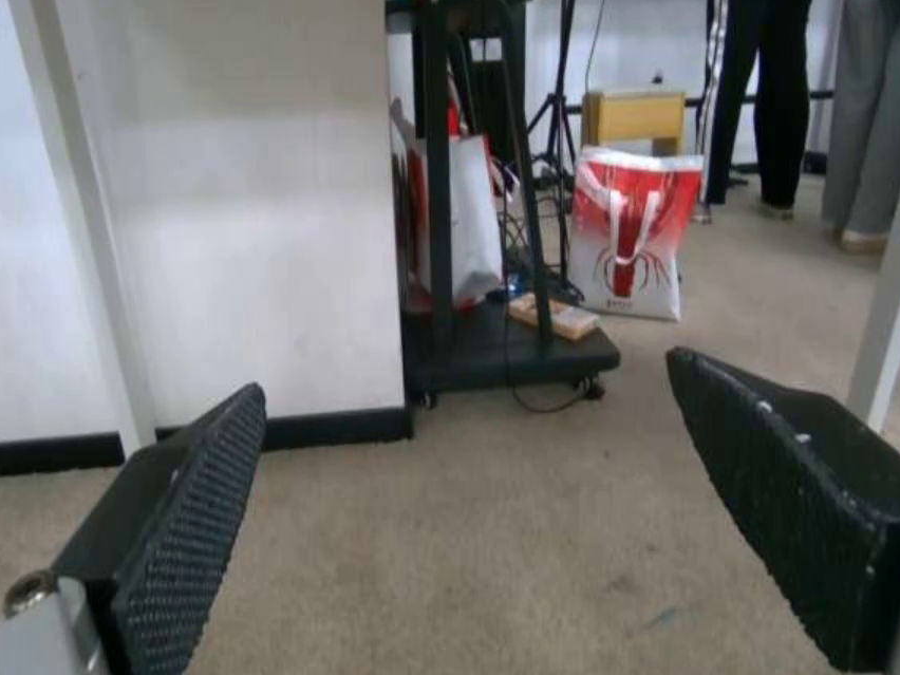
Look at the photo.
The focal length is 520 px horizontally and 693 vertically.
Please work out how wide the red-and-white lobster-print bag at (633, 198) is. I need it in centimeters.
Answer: The red-and-white lobster-print bag at (633, 198): about 26.2 centimeters.
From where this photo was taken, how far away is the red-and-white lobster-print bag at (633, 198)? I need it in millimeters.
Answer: It's about 1278 millimeters away.
